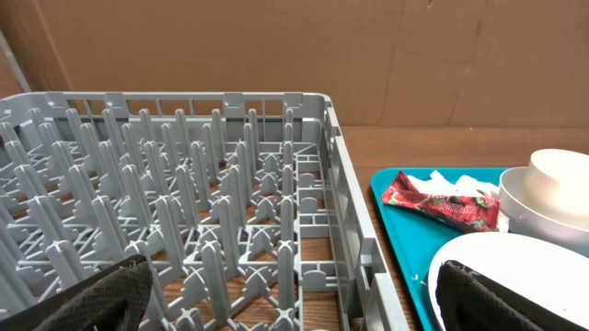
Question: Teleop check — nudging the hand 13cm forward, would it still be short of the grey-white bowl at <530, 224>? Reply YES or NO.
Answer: YES

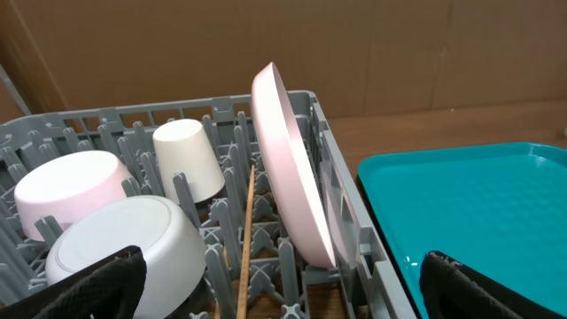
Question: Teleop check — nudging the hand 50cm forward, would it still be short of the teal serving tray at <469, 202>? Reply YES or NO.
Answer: NO

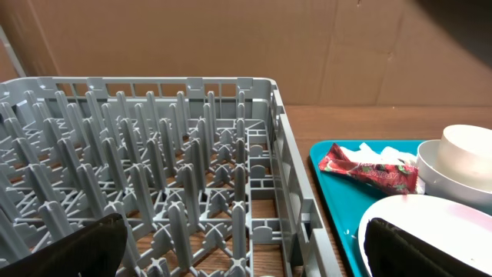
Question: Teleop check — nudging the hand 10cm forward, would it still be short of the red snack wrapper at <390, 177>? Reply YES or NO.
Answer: YES

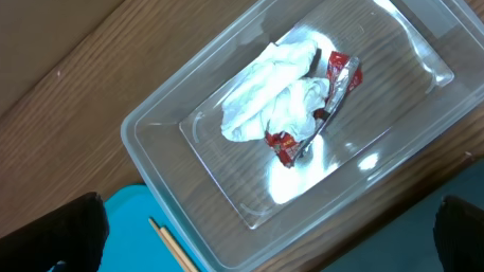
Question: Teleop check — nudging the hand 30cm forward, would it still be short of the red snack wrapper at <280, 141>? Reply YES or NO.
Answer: NO

